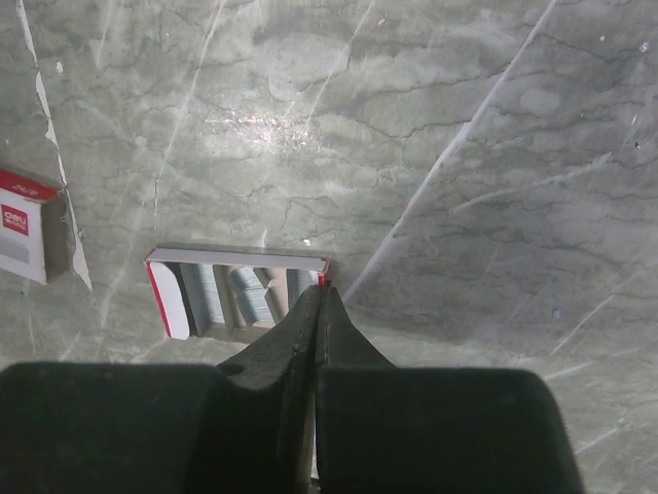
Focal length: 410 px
A string stretched from point (166, 108) to point (616, 161) would measure 14 cm.
A string stretched from the open box tray near (238, 293) to point (120, 258) would measure 5 cm.
A string stretched from point (278, 196) to point (79, 255) would measure 9 cm.
A string stretched from point (587, 452) to point (32, 241) would measure 25 cm.
